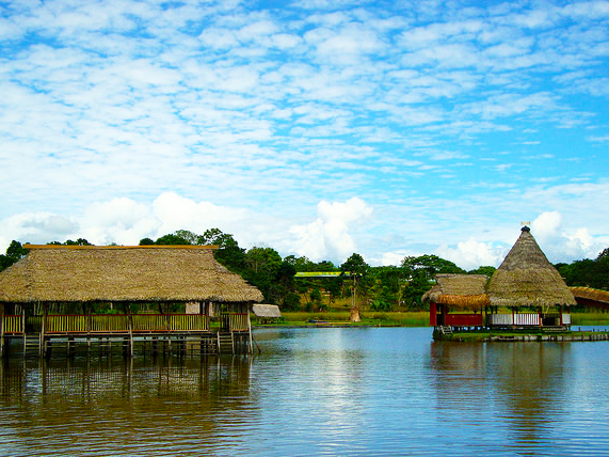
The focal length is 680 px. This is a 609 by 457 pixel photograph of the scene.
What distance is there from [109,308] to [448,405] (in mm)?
30348

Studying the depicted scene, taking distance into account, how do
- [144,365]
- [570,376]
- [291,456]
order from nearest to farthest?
[291,456], [570,376], [144,365]

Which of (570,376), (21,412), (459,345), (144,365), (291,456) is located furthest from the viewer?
(459,345)

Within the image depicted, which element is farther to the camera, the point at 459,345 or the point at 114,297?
the point at 459,345

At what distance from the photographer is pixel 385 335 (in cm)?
5354

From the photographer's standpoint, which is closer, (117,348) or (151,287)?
(151,287)

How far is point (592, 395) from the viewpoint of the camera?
18.8m

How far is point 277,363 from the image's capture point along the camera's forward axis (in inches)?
1143

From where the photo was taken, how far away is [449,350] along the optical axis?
35279 millimetres

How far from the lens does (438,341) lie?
4274cm

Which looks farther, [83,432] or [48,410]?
[48,410]

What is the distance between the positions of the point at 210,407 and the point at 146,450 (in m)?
4.75

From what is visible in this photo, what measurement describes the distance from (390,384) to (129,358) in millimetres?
15726

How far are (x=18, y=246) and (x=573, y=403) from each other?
6234 centimetres

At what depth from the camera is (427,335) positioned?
5226 cm

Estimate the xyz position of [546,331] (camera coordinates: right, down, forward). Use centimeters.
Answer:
(1497, 637, 4197)

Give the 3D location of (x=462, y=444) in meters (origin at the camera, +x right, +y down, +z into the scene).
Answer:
(3.01, 4.12, 12.95)

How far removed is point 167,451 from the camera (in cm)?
1251

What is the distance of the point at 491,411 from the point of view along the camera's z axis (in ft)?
53.3

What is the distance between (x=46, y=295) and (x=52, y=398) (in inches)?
474

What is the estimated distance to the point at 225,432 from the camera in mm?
14077

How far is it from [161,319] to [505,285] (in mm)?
21966

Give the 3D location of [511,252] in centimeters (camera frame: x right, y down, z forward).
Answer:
(1371, 159, 4498)
